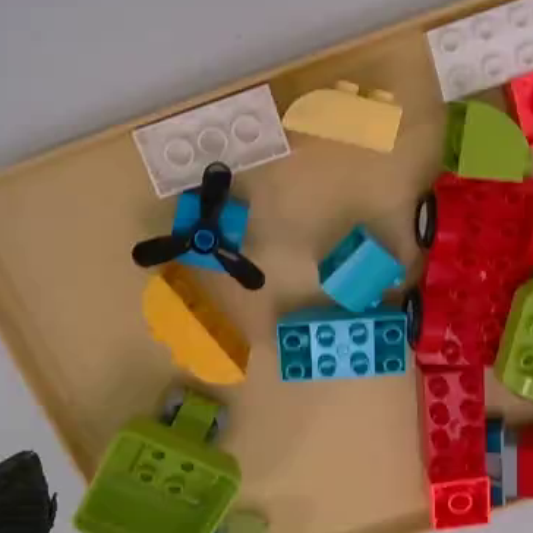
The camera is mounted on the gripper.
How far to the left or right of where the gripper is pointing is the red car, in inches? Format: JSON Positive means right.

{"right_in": 2.9}

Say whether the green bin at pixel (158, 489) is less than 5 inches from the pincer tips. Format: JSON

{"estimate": false}

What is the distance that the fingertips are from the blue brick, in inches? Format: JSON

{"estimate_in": 7.4}

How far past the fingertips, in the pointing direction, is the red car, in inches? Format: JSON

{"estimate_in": 6.8}

